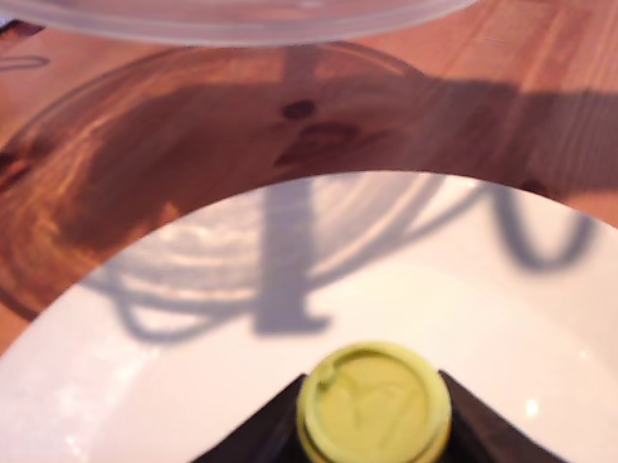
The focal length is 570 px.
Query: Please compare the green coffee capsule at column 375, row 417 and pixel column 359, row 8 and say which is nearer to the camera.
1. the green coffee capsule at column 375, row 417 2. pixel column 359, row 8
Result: 1. the green coffee capsule at column 375, row 417
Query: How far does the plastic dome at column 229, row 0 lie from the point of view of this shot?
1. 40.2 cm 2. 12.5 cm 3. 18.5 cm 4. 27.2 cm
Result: 2. 12.5 cm
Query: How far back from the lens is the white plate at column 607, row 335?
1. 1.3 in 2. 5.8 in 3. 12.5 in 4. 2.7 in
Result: 2. 5.8 in
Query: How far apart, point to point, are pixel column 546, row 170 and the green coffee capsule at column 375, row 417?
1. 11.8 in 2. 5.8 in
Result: 2. 5.8 in
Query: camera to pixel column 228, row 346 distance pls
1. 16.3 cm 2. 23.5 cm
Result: 1. 16.3 cm
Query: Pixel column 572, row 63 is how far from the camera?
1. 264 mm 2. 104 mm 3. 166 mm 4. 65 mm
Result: 1. 264 mm
